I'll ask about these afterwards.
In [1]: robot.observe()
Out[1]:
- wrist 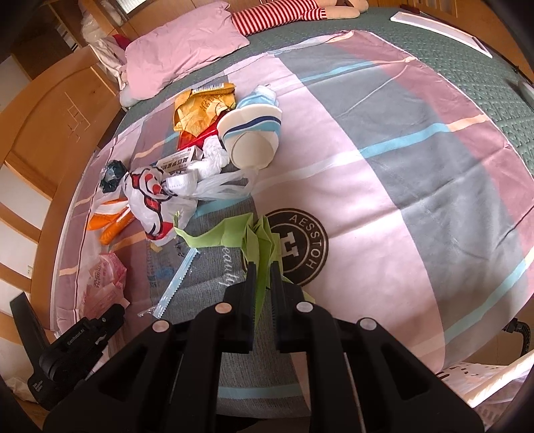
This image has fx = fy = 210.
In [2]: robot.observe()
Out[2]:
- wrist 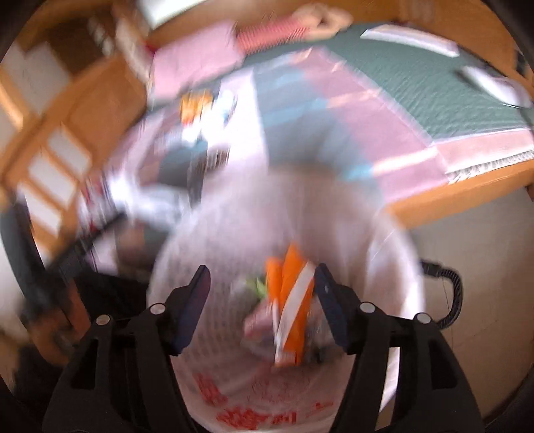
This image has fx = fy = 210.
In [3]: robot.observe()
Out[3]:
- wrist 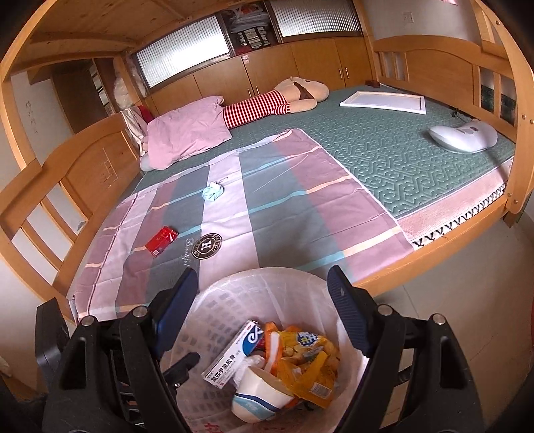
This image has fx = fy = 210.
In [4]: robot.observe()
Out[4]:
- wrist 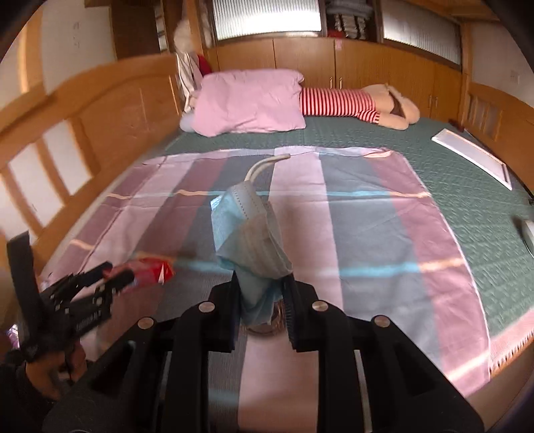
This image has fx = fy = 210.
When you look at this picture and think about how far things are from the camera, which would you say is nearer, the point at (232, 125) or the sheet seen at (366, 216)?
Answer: the sheet seen at (366, 216)
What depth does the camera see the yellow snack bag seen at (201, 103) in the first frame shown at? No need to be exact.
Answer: around 10 in
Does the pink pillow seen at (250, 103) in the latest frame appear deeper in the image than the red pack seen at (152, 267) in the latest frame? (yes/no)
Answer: yes
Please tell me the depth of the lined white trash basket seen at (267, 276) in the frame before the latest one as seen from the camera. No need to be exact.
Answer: around 11 in
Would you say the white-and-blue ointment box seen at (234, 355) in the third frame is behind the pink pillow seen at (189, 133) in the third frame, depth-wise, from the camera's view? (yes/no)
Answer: no
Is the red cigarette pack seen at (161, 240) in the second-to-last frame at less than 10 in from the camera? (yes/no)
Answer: no
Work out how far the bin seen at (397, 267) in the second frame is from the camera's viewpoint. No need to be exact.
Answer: around 5 in
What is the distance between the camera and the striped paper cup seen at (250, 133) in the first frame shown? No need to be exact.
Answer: around 8 in
